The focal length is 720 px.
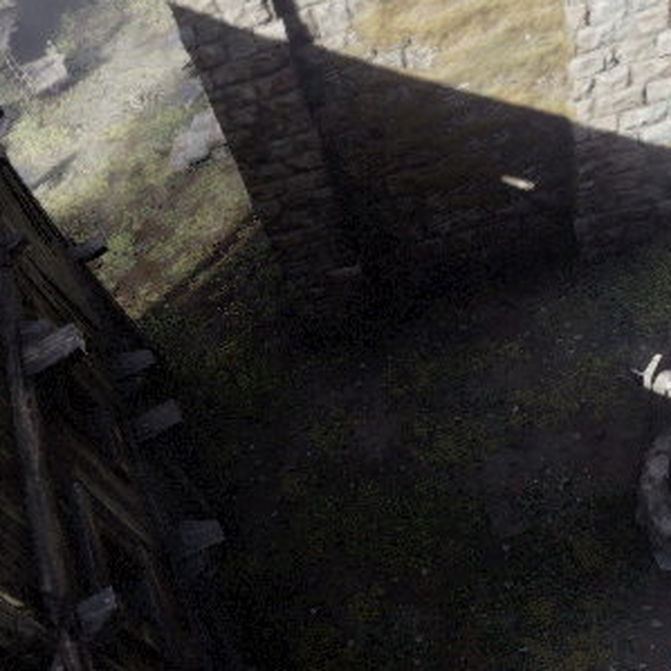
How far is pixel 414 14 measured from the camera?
33.1 ft

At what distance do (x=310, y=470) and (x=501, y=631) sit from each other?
4267mm

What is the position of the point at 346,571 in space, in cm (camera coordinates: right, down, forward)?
(11, 334, 1010)

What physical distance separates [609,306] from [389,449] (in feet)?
12.8

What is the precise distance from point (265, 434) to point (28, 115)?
830 inches

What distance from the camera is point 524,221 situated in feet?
41.3

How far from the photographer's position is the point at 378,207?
12.3m

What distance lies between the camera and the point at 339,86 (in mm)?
10762

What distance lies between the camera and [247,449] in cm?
1285

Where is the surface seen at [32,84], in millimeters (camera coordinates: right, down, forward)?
(-12358, -10182, 28166)

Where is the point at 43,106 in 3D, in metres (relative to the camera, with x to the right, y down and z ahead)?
(-11.78, -9.17, 27.88)

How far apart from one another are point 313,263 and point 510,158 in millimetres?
3436

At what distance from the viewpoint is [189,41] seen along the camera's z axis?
32.4 feet

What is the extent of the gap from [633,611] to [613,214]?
6.25 m

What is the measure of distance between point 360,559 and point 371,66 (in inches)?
273

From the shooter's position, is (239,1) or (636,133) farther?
(636,133)

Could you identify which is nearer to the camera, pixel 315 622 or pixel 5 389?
pixel 5 389

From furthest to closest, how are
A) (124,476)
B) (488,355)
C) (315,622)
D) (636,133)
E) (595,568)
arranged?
(488,355), (636,133), (315,622), (595,568), (124,476)

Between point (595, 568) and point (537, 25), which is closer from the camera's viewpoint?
point (595, 568)

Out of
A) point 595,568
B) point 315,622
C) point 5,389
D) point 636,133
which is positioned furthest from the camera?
point 636,133

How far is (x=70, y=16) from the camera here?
113 ft

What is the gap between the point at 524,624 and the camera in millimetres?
8511

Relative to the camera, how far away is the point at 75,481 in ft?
19.4
